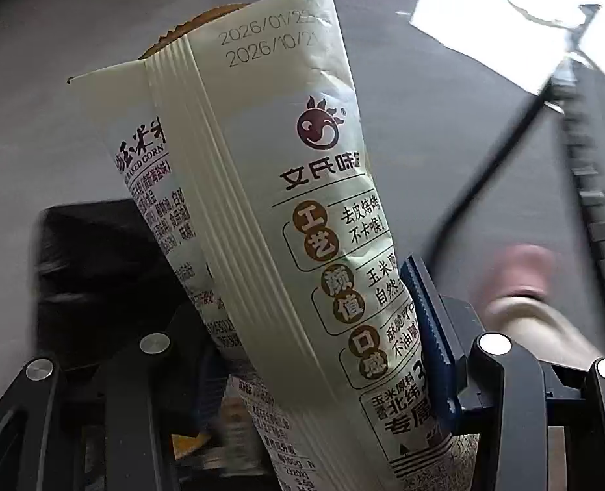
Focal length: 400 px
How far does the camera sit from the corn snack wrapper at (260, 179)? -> The range from the camera to the corn snack wrapper at (260, 179) is 7.3 cm.
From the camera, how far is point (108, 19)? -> Looking through the camera, point (108, 19) is about 82.0 cm away.
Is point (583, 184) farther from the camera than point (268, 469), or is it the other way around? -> From the camera's viewpoint, the farther of point (583, 184) and point (268, 469) is point (268, 469).
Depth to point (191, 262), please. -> In camera coordinates, point (191, 262) has a depth of 8.0 cm.
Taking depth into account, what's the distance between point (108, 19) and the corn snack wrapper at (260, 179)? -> From point (108, 19) to the corn snack wrapper at (260, 179) it is 104.8 cm.
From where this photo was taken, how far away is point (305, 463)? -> Point (305, 463) appears at a camera distance of 8.4 cm.
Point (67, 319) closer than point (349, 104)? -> No.
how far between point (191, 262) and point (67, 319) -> The distance from point (191, 262) to point (67, 319) is 39.2 cm.
